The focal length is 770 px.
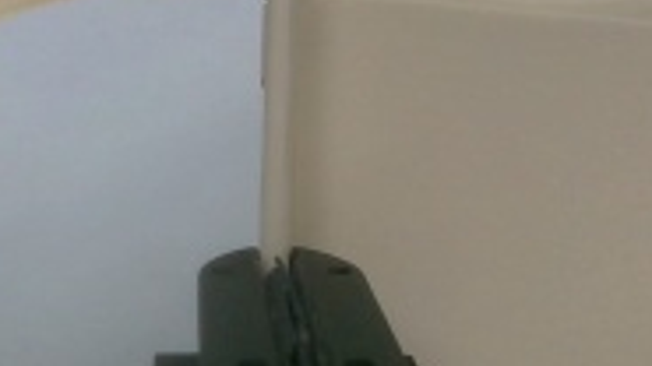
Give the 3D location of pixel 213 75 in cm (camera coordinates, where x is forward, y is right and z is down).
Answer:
(37.7, -5.6, -5.2)

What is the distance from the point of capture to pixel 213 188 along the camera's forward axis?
308 mm

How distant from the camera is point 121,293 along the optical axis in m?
0.259

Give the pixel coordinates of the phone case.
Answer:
(530, 198)

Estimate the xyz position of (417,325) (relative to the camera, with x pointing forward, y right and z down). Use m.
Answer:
(0.113, 0.013, 0.021)

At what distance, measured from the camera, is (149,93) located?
0.361m

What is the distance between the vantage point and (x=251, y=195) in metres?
0.307

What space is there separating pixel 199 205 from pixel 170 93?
0.084 meters

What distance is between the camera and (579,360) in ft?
0.373

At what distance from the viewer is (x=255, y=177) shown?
316 mm

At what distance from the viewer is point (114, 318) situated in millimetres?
250

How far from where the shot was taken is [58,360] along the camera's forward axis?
9.19 inches

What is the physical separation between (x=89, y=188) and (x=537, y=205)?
220 millimetres
